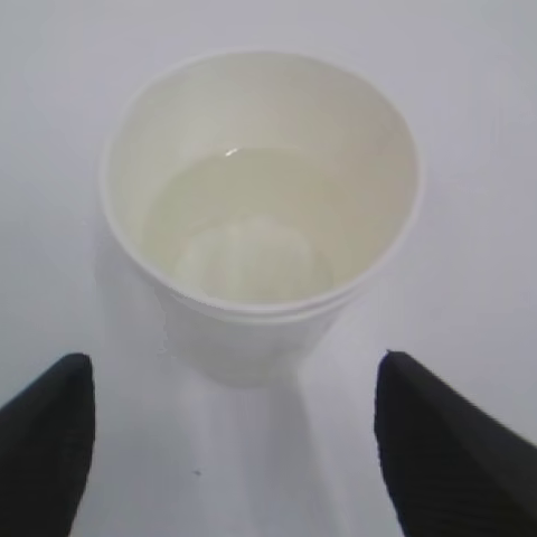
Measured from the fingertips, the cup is 7.0 cm away.
